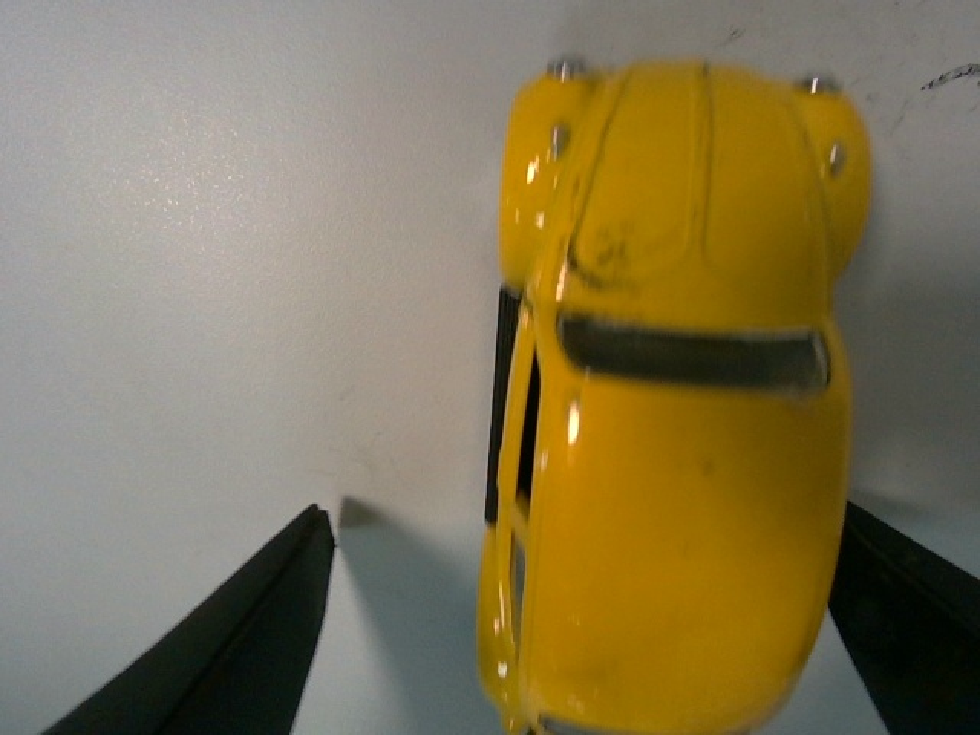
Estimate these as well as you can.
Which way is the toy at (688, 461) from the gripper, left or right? Confirmed: right.
